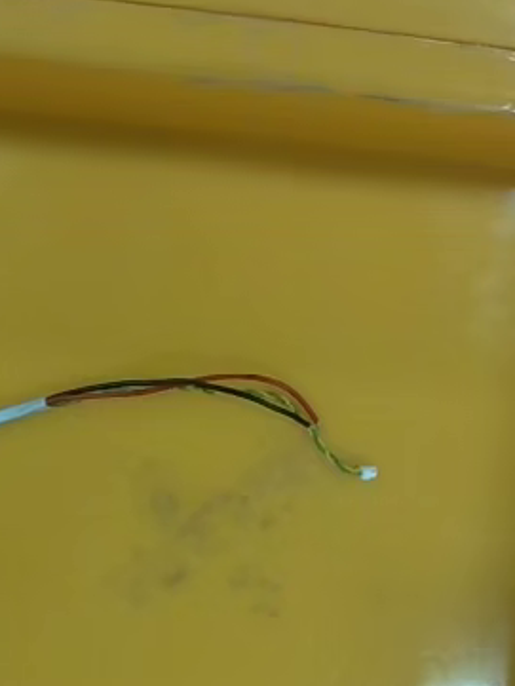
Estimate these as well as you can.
* **less depth (point x=291, y=120 vs point x=164, y=439):** point x=291, y=120
* **depth reading for point x=76, y=276:** 10 inches
* **point x=291, y=120 → point x=0, y=576 length:** 7 inches
* **depth at point x=270, y=597:** 11 inches
